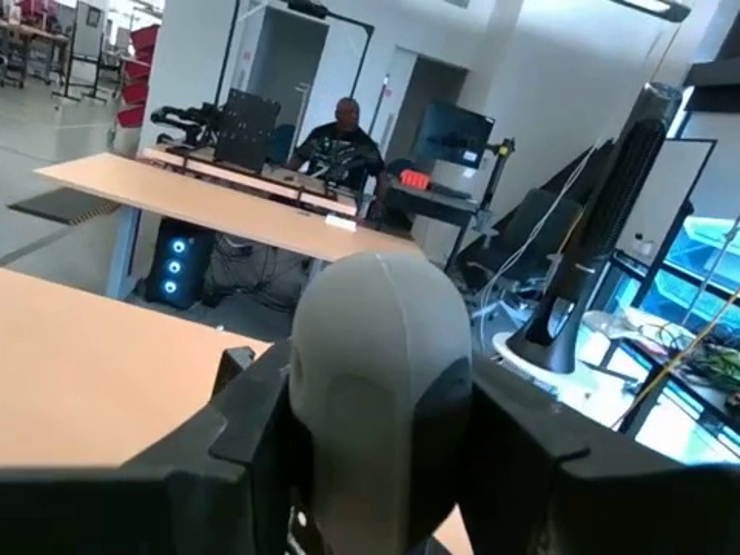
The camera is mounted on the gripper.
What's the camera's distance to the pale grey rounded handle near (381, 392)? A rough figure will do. 7 cm
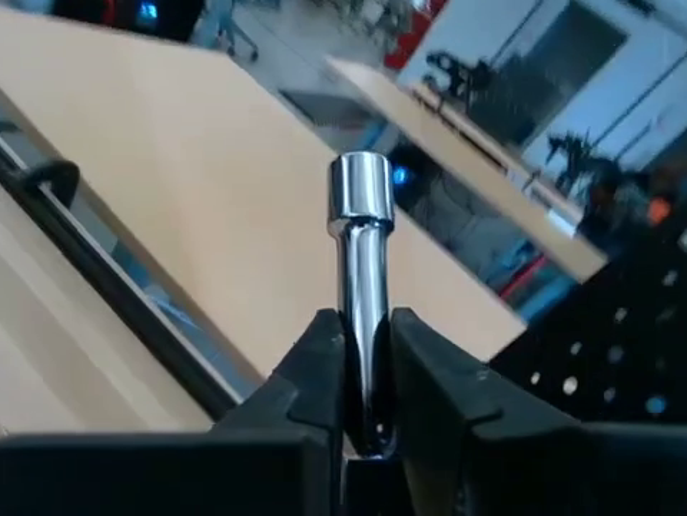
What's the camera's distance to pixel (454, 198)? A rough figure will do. 272 cm
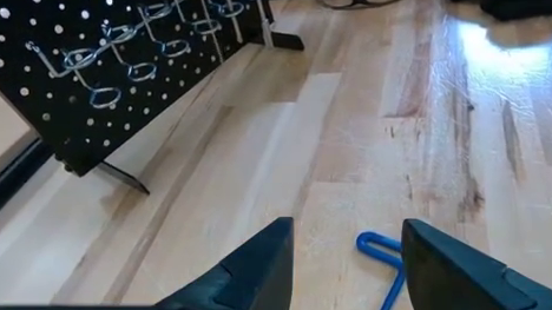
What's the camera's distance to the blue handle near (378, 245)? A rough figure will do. 25 cm
